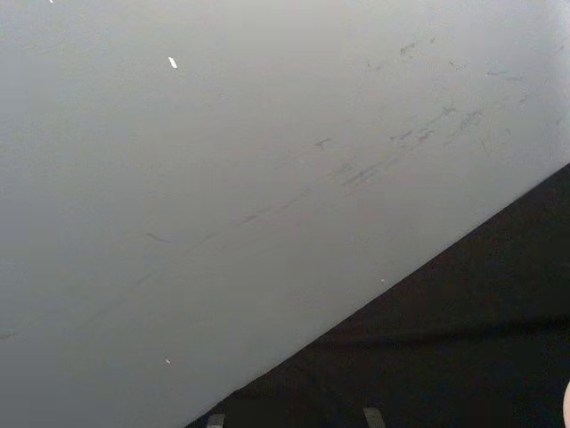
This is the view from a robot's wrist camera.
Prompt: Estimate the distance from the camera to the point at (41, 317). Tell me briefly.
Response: Somewhere near 35.1 centimeters.

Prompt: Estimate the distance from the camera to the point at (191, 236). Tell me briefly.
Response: Somewhere near 38.5 centimeters.

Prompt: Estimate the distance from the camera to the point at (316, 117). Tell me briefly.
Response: Somewhere near 40.5 centimeters.

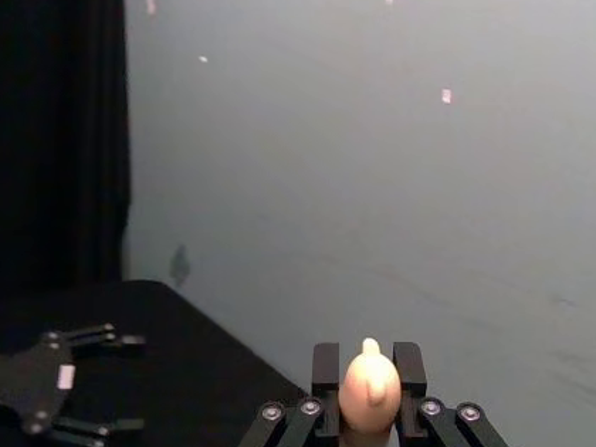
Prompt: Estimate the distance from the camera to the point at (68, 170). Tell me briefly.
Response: Somewhere near 101.5 centimeters.

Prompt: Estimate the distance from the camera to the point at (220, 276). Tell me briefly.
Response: Somewhere near 81.0 centimeters.

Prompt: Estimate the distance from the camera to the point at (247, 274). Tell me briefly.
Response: Somewhere near 75.4 centimeters.

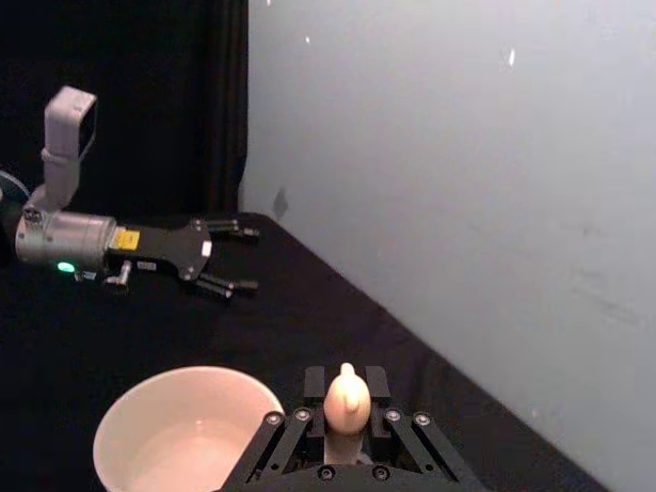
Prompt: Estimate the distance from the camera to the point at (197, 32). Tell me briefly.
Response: Somewhere near 93.4 centimeters.

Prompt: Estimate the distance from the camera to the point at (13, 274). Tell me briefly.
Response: Somewhere near 57.5 centimeters.

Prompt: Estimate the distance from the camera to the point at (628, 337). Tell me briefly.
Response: Somewhere near 36.6 centimeters.

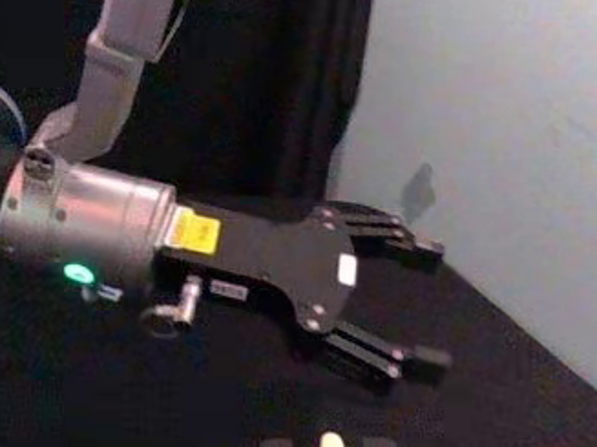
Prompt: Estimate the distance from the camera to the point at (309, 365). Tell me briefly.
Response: Somewhere near 52.3 centimeters.

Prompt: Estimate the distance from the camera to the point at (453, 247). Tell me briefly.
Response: Somewhere near 76.1 centimeters.

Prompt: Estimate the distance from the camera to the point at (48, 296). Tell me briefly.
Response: Somewhere near 54.1 centimeters.

